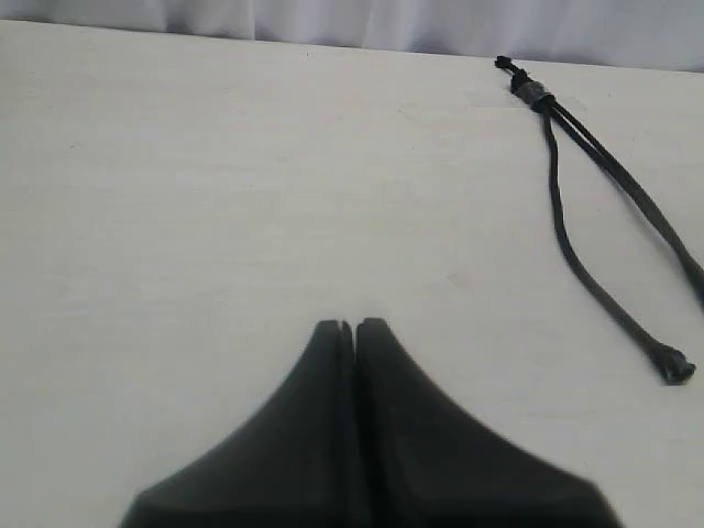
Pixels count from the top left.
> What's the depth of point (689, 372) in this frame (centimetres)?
33.5 cm
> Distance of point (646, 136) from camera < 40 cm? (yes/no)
no
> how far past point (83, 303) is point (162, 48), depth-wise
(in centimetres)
26.0 cm
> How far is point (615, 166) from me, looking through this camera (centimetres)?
51.2 cm
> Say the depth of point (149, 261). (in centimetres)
34.4 cm
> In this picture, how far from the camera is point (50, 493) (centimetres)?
23.4 cm
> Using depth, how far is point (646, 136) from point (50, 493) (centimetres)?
60.4 cm
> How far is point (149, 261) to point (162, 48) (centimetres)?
32.1 cm
